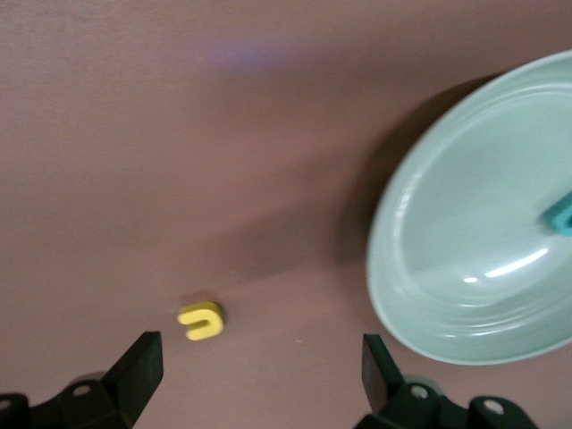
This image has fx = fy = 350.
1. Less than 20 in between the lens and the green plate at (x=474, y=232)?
Yes
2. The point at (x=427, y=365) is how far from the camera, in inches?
About 10.6 in
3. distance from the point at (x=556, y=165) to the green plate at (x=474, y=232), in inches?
About 2.3 in
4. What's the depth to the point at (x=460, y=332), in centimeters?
About 23.8 cm
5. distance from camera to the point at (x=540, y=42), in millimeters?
About 173 mm
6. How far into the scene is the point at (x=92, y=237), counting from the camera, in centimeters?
About 19.2 cm
